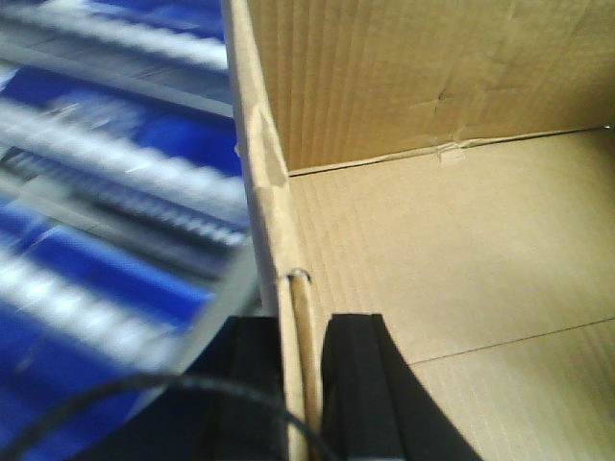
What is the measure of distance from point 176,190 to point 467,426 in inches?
13.36

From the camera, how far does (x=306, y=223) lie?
0.321m

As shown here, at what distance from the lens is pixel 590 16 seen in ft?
0.897

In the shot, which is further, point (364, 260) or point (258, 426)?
point (364, 260)

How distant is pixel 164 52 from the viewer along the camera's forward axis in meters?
0.612

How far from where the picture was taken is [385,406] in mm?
78

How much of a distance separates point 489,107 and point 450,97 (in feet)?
0.122

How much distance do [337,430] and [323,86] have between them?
0.756 feet

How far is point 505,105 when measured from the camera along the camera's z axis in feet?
1.089

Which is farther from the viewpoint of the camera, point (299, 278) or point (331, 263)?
point (331, 263)

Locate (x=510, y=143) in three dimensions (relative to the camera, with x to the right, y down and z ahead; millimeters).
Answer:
(165, -51, 367)

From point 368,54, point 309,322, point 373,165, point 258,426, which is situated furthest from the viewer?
point 373,165

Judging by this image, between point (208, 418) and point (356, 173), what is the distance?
0.287 metres

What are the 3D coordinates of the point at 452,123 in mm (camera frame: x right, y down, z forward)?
(111, -61, 338)

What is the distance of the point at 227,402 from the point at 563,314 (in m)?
0.284

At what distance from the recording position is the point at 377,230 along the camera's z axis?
1.063 ft

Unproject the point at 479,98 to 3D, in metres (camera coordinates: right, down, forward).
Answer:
(0.123, -0.075, 0.320)

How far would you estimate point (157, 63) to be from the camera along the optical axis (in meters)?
0.604

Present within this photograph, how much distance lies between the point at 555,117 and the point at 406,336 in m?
0.204

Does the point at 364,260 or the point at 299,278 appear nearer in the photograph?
the point at 299,278

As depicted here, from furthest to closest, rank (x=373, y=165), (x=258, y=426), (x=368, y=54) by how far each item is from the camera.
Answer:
(x=373, y=165) > (x=368, y=54) > (x=258, y=426)

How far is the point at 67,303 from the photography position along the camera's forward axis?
40.2cm

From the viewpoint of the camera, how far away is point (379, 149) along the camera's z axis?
34.4 centimetres
